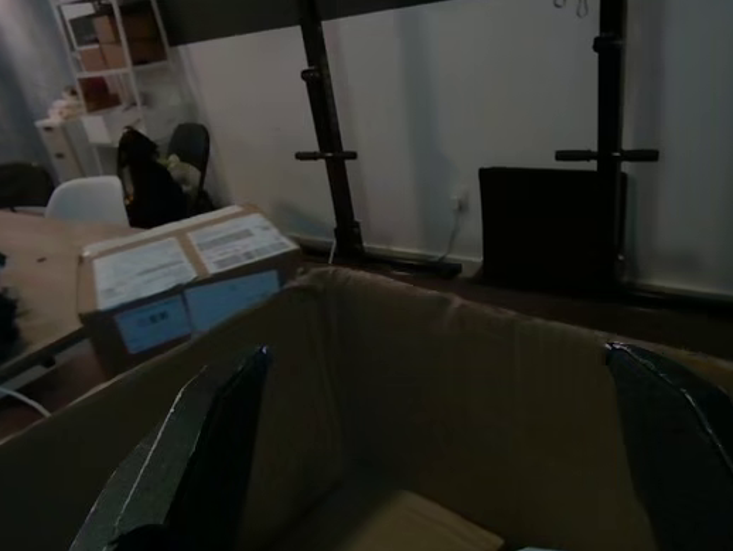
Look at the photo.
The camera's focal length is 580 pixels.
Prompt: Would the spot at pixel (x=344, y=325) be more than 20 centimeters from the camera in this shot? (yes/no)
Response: Yes.

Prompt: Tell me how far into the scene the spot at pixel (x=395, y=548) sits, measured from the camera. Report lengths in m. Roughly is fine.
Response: 0.37

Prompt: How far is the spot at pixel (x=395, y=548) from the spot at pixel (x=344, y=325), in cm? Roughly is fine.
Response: 15

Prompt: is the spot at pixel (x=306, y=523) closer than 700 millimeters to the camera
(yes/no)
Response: Yes.

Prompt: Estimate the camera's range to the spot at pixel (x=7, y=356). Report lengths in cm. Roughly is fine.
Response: 75

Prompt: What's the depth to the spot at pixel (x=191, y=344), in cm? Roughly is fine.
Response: 31

